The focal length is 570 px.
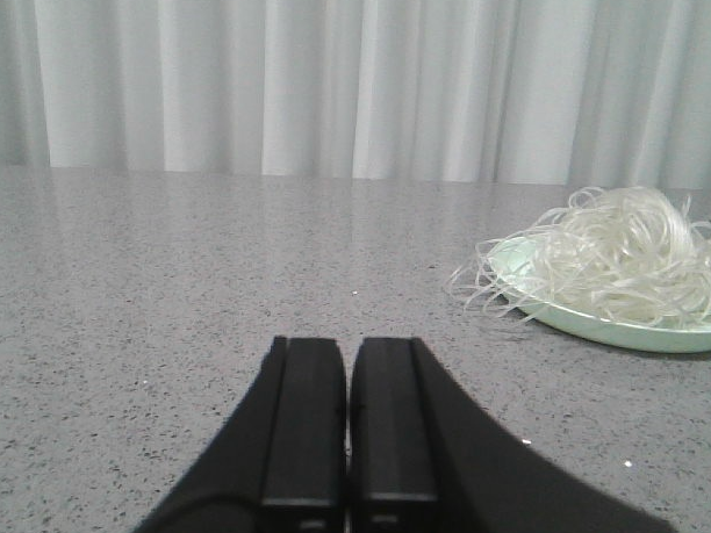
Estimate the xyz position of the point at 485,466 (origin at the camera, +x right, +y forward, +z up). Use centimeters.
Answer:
(1.6, 7.3, -2.5)

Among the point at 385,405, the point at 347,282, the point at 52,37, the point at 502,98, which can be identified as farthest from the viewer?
the point at 502,98

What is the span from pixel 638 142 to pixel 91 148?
75.6 centimetres

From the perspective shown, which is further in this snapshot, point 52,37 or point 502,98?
point 502,98

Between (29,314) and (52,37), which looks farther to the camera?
(52,37)

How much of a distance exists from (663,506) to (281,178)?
620mm

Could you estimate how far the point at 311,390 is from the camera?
0.316 feet

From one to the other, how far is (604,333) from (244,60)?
1.917ft

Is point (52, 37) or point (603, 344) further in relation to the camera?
point (52, 37)

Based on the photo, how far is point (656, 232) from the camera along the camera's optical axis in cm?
36.9

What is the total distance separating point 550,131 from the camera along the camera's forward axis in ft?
2.580

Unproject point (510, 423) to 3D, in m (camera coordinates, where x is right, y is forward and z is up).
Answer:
(0.075, 0.283, -0.076)

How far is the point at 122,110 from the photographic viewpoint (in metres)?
0.766

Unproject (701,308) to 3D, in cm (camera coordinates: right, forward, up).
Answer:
(20.9, 35.1, -2.5)

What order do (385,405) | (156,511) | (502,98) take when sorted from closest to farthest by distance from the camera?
(156,511)
(385,405)
(502,98)

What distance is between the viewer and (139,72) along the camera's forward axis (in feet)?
2.431

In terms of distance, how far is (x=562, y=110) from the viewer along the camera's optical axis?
0.775 metres

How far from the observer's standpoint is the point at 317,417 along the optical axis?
89 mm

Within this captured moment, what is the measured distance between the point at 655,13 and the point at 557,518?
0.857 meters

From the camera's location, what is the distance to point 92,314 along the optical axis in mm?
369

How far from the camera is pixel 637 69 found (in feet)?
2.543

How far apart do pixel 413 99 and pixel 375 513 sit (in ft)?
2.490

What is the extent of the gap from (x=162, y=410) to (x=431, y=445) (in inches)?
8.80
